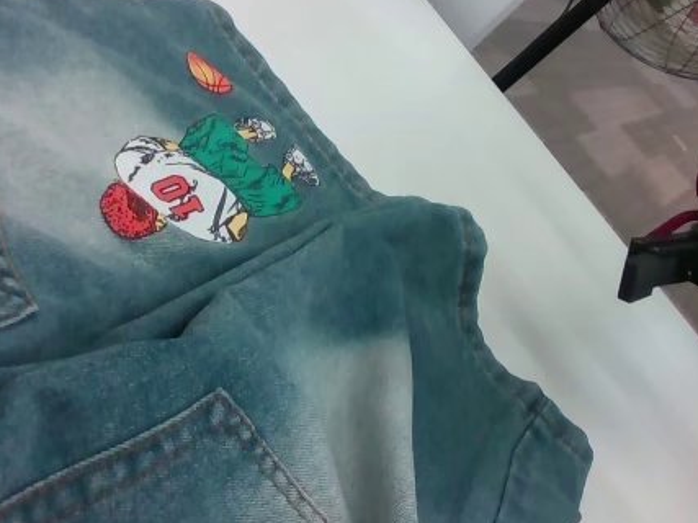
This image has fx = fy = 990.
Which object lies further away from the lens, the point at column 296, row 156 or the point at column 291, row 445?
the point at column 296, row 156
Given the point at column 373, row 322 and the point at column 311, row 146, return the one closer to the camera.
the point at column 373, row 322
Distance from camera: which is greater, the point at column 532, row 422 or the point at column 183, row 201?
the point at column 532, row 422
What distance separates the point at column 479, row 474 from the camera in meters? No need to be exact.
roughly 0.41 metres
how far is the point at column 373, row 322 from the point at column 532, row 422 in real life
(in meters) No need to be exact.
roughly 0.11 metres
